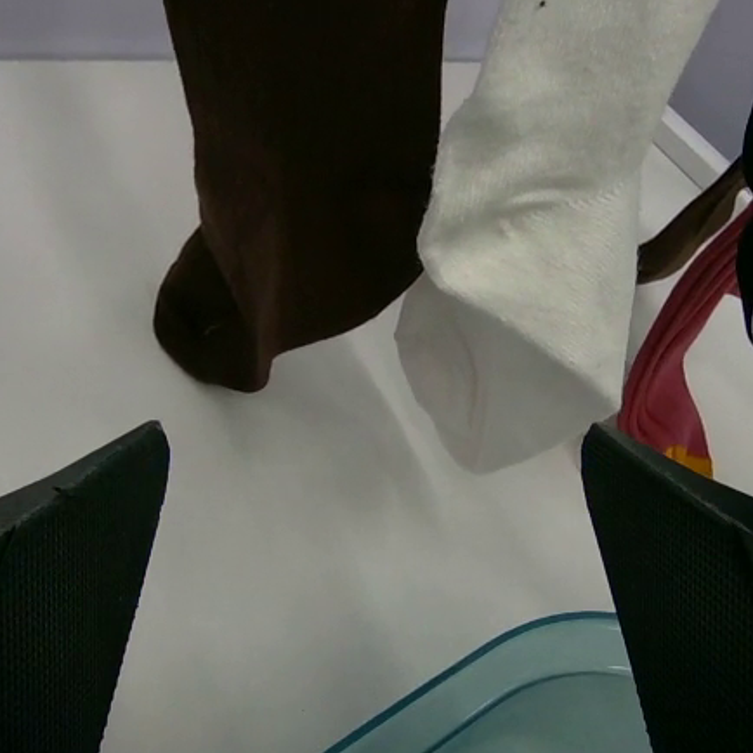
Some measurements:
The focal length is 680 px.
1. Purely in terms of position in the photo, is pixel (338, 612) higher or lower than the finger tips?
lower
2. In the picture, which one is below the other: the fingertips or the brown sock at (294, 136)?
the fingertips
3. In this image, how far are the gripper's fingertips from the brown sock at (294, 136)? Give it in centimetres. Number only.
9.6
